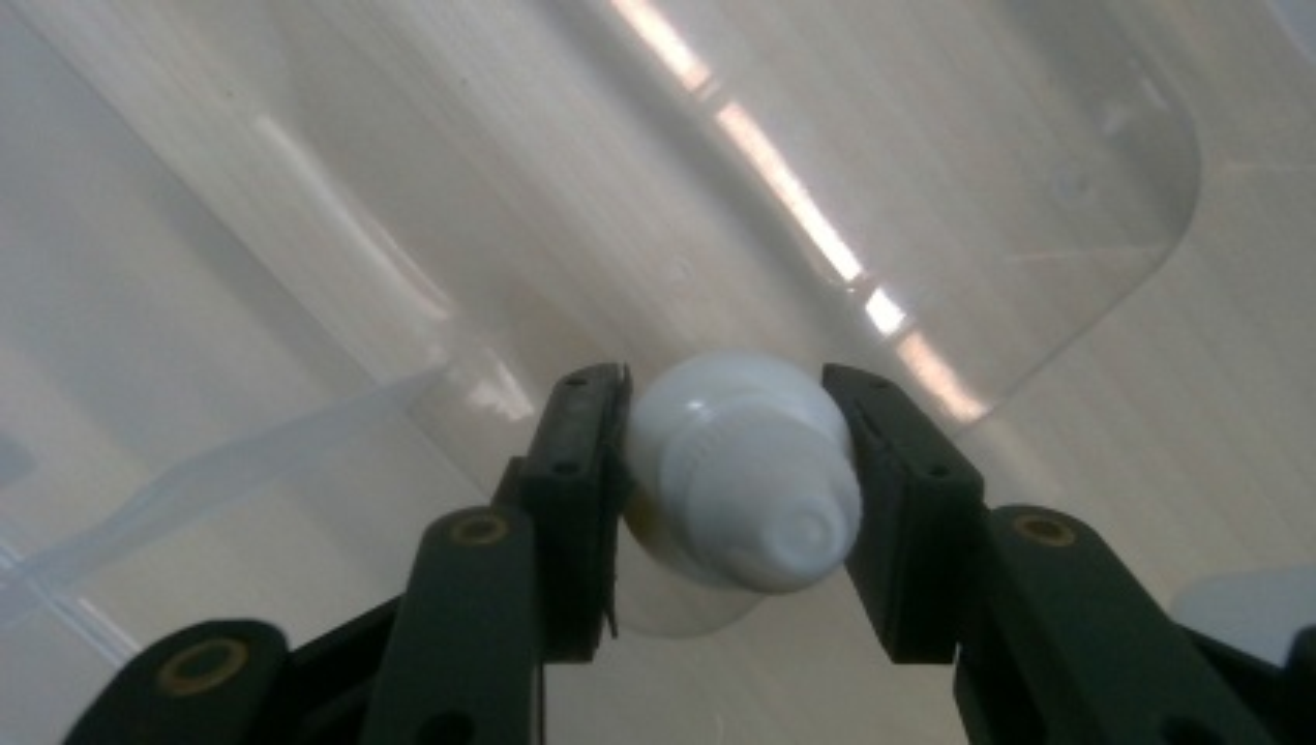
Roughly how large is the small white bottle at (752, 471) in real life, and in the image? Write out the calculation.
Physical size ≈ 2.7 cm
Edge pixels: (634, 471), (851, 471)
Size in the image = 851 - 634 = 217 px
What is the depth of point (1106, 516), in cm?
16.3
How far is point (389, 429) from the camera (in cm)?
16.1
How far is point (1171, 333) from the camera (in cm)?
15.5
